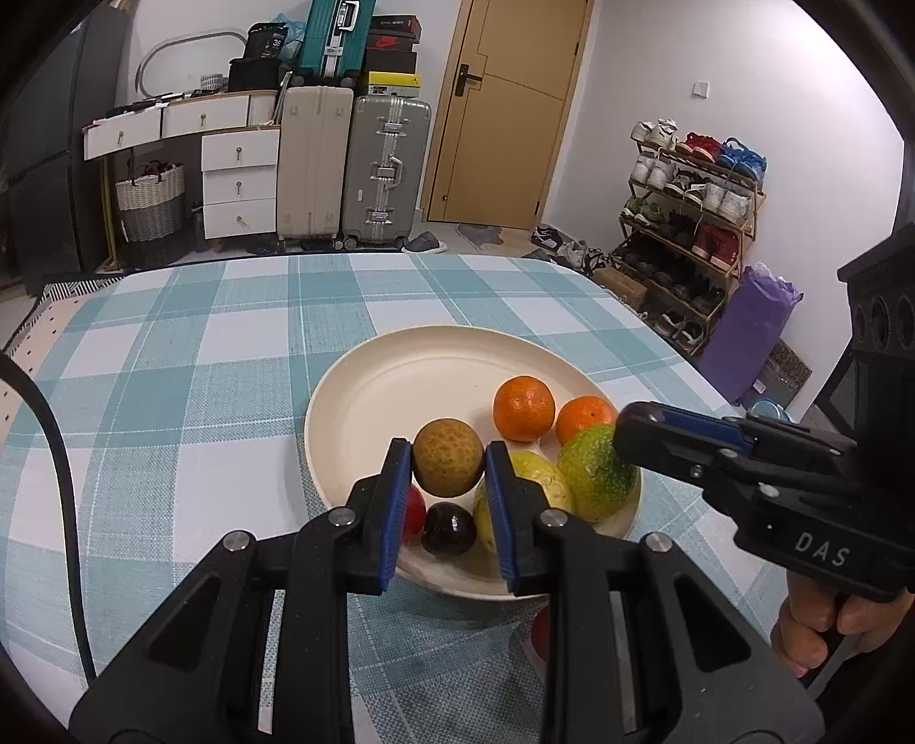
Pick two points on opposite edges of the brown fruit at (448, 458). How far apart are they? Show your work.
Real span ≈ 2.8 cm
Endpoints: (448, 418), (448, 497)
Apparent span = 497 - 418 = 79 px
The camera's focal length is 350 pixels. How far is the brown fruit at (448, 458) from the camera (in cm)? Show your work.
Depth = focal length · real span / apparent span = 350 · 2.8 / 79 = 12.4 cm
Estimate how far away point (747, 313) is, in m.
1.012
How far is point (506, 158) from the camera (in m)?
2.022
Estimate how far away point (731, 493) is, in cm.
8.1
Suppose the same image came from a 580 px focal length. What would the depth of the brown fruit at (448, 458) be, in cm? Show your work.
Depth = focal length · real span / apparent span = 580 · 2.8 / 79 = 20.6 cm
